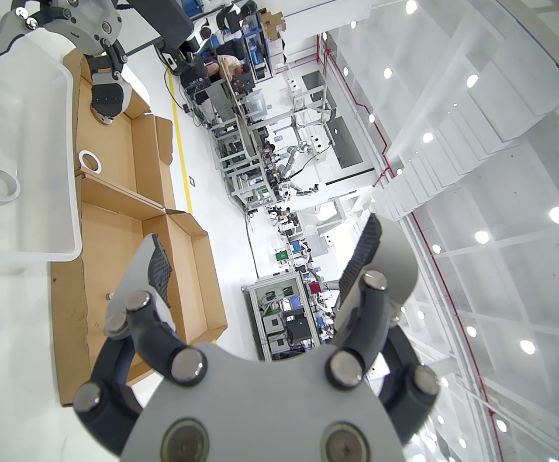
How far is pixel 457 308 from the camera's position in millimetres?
4573

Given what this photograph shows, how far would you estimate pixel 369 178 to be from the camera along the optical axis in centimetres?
581.1

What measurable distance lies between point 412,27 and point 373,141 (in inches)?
95.77

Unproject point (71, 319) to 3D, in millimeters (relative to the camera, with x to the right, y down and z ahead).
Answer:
(-254, 124, 255)

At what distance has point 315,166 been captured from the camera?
19.481 ft

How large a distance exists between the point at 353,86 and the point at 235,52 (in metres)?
3.42

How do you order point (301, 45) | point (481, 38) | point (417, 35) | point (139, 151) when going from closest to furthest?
point (139, 151), point (481, 38), point (417, 35), point (301, 45)

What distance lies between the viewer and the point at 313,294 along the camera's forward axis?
3.31m

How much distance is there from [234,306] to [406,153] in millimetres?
4648

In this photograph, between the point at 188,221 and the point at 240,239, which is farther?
the point at 240,239

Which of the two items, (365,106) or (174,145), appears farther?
(365,106)

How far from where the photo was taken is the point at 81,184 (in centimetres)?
33.1

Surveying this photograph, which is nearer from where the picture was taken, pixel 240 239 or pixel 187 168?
pixel 187 168

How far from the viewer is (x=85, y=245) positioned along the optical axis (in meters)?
0.35

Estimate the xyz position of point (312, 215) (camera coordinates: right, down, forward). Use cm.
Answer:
(121.1, -20.4, 617.1)

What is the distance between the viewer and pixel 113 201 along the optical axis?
407 mm

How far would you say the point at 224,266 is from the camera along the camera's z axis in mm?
2706

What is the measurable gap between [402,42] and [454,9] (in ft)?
3.29

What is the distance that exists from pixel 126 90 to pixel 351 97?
659.9 cm

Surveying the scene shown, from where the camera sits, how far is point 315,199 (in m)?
5.94

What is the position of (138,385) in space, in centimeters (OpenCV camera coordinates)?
(-24.1, 29.7, 36.7)

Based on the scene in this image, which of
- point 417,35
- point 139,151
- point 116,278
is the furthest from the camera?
point 417,35

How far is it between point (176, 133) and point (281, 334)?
9.662ft
